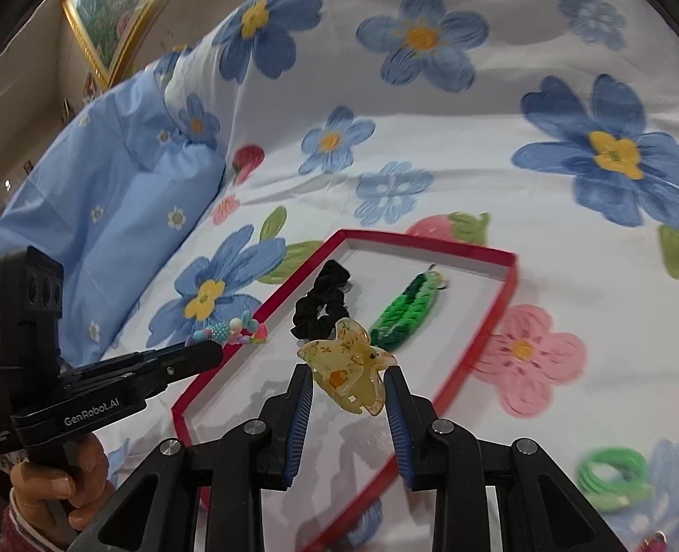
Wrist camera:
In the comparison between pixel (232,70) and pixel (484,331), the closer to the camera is pixel (484,331).
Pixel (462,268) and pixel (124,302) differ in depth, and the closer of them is pixel (462,268).
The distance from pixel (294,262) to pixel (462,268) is 207 millimeters.
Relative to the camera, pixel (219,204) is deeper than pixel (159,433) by 324 millimeters.
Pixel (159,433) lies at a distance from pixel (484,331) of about 342 millimeters.
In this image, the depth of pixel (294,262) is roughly 359 millimeters.
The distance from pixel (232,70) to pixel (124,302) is 529 millimeters.
